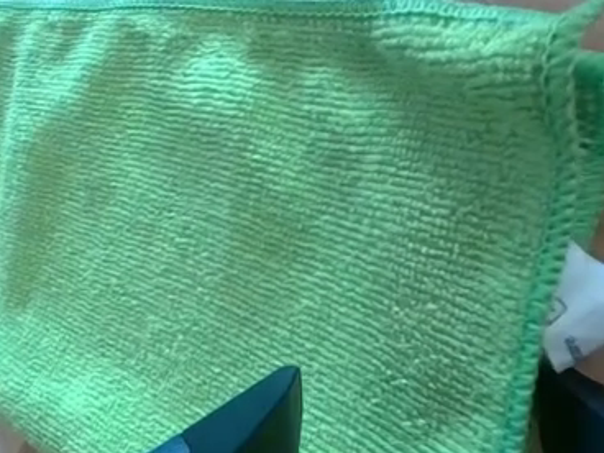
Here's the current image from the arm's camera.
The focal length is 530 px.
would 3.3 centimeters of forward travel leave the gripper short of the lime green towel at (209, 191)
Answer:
yes
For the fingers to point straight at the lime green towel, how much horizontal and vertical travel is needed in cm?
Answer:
left 5.8 centimeters, up 3.0 centimeters
